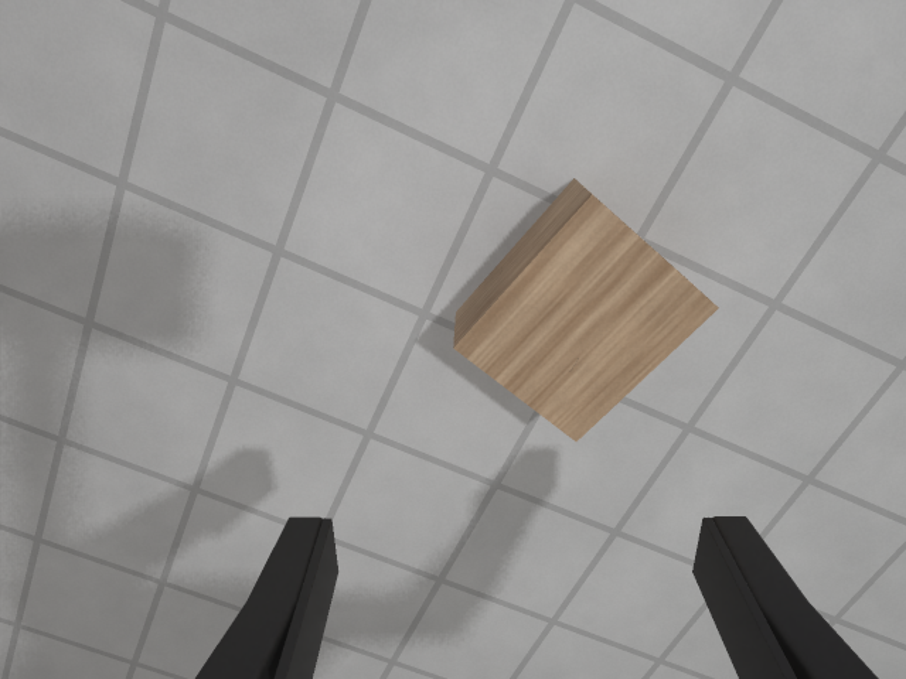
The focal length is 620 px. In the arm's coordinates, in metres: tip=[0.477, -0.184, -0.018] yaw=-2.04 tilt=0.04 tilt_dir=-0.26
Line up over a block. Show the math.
Block: at (578, 313)
Going straight down, the gripper lands at: (500, 389)
Gap right in the image ~ 0.018 m
Gap up in the image ~ 0.037 m
Image right, in the arm's axes = (cos(yaw), sin(yaw)) = (cos(-2.04), sin(-2.04)) = (-0.452, -0.892)
Image up, in the arm's axes = (-sin(yaw), cos(yaw)) = (0.892, -0.452)
Move = gap right * image right + gap up * image up = 0.018 * (-0.452, -0.892) + 0.037 * (0.892, -0.452) = (0.025, -0.033) m
New position = tip + move = (0.477, -0.184) + (0.025, -0.033) = (0.502, -0.217) m
Length of the move = sqrt(0.025**2 + (-0.033)**2) = 0.041 m
Lined up before moving (within 0.02 m)? 0.041 >= 0.02, so no
